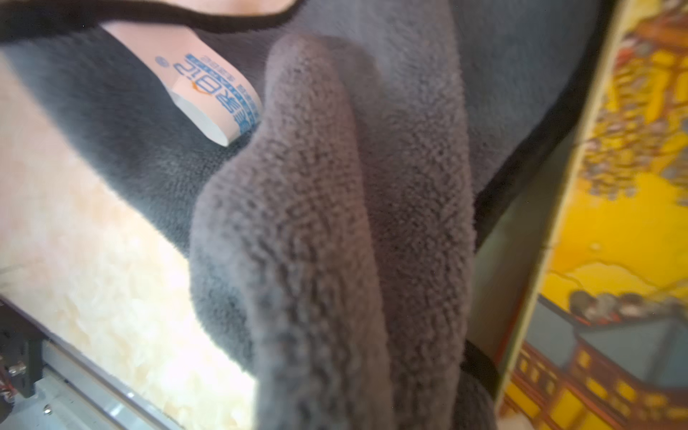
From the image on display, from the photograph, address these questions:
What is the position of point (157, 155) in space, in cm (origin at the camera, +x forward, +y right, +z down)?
(9.3, -7.2, -2.0)

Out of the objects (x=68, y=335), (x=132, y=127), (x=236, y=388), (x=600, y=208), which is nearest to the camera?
(x=600, y=208)

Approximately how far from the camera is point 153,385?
185mm

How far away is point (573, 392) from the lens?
0.070 meters

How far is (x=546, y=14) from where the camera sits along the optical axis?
0.241 ft

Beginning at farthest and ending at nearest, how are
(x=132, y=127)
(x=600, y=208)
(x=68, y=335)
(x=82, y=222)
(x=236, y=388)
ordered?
(x=68, y=335), (x=82, y=222), (x=236, y=388), (x=132, y=127), (x=600, y=208)

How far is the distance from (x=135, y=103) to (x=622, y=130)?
5.77 inches

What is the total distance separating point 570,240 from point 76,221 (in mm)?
314

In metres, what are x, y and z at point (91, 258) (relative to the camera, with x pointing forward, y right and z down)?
(0.197, -0.208, 0.037)

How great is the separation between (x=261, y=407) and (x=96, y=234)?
0.771 feet

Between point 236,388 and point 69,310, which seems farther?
point 69,310

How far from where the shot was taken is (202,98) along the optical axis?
0.089m

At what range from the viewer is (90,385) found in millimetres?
217

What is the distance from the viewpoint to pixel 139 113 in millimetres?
89

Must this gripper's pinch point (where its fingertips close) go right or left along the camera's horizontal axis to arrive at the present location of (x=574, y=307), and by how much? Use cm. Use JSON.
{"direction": "right", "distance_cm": 6.5}

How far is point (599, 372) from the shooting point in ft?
0.220

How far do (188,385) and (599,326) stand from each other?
0.226 metres

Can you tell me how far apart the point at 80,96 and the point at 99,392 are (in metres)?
0.262

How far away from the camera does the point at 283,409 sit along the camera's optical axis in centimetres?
4.2

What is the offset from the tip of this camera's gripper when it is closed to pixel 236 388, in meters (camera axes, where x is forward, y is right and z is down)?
(0.060, -0.070, 0.057)

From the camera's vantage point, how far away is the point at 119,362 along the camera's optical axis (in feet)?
0.651

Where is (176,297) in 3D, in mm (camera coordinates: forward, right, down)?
(167, -116, 57)

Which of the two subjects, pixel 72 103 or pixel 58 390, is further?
pixel 58 390

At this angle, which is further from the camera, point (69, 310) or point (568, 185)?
point (69, 310)

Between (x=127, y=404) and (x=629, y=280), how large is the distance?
31.8cm

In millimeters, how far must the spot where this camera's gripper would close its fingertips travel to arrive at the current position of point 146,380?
195

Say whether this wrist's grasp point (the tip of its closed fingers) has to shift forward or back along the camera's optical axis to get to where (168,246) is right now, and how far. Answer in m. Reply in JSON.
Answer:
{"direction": "forward", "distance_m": 0.069}
